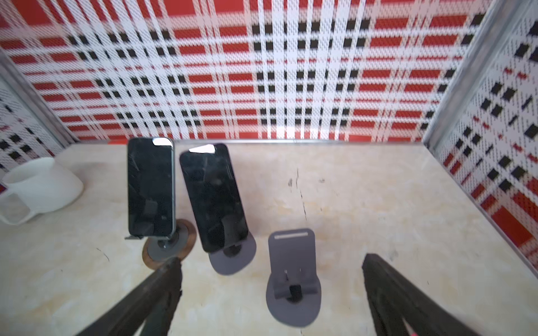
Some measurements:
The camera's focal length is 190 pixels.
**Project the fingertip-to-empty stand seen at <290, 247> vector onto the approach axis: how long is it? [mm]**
104 mm along the approach axis.

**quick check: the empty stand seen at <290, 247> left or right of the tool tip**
Hmm, right.

